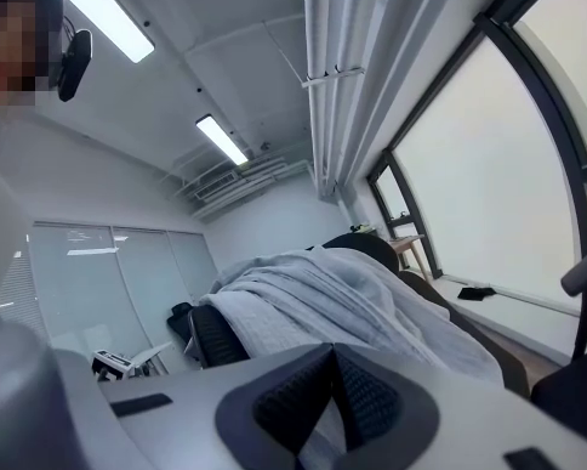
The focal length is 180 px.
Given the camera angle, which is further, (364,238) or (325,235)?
(325,235)

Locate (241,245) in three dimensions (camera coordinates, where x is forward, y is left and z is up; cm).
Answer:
(409.7, 114.6, -23.1)

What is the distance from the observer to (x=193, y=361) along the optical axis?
7.309 feet

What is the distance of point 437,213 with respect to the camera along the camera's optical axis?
1.498 meters

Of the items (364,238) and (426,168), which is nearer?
(364,238)

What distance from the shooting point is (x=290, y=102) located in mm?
2631

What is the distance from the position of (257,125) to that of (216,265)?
9.801 ft

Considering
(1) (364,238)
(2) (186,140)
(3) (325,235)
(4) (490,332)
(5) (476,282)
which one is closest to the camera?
(1) (364,238)

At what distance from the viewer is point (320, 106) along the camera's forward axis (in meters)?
1.256

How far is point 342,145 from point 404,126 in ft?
2.420

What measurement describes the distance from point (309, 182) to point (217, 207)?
2049mm

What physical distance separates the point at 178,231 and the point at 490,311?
445.4cm

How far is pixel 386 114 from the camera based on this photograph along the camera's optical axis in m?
1.217

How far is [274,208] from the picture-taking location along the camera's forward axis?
13.330 ft

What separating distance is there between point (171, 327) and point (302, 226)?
115.30 inches

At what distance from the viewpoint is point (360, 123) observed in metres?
1.655

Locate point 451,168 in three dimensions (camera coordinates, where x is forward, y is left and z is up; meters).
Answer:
(1.099, -1.228, 0.581)

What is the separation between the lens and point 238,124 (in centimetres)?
276.4

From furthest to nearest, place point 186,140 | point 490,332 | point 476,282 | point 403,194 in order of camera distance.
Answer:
point 186,140 > point 403,194 > point 476,282 > point 490,332

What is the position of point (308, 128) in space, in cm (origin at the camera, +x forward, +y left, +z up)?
(336.9, -23.0, 208.9)

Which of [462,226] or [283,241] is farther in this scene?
[283,241]

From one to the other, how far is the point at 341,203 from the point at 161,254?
3278 millimetres

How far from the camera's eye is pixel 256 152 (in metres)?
3.635
